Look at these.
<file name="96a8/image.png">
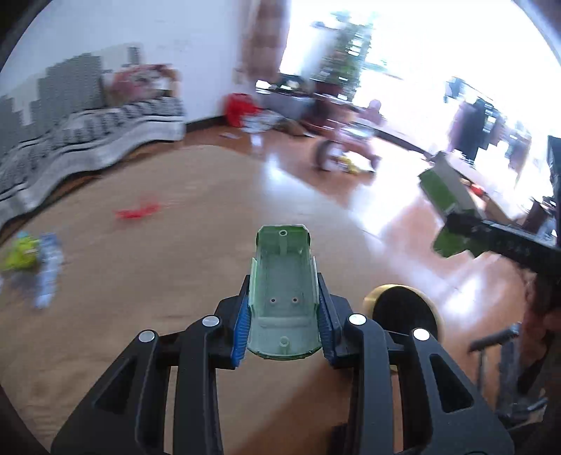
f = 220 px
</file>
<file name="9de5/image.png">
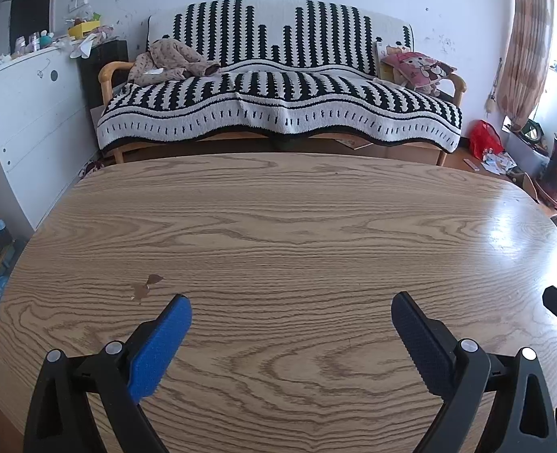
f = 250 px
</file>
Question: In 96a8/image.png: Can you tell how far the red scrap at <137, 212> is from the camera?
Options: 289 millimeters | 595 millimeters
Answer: 289 millimeters

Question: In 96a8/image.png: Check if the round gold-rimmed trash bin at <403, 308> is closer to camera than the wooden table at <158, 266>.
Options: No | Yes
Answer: No

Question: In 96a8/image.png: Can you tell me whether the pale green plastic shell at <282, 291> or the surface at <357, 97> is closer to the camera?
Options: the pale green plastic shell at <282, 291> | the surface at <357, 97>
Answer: the pale green plastic shell at <282, 291>

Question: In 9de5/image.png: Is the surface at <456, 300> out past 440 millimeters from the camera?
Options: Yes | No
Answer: No

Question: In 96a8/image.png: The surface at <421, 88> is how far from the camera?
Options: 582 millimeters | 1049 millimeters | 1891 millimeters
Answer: 1891 millimeters

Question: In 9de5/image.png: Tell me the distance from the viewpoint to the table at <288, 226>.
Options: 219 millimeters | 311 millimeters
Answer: 311 millimeters

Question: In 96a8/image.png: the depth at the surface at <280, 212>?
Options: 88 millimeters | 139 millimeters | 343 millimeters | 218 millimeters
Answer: 343 millimeters

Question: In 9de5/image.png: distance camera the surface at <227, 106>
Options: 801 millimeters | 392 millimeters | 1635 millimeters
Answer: 801 millimeters

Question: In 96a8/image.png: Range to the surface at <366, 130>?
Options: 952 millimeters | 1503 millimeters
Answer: 1503 millimeters

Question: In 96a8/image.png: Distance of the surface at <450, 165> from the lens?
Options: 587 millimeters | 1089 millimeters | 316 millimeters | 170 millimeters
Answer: 170 millimeters

